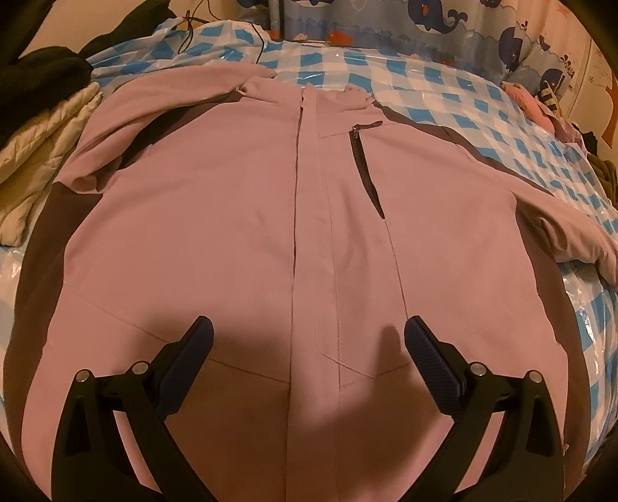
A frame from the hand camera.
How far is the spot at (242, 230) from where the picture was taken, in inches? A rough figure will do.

Roughly 7 in from the viewpoint.

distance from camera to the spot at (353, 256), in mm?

The spot at (353, 256) sits about 164 mm away.

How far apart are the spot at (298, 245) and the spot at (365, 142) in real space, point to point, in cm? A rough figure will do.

approx 17 cm

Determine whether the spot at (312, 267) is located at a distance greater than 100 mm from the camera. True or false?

True

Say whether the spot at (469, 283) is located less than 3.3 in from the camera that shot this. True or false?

False

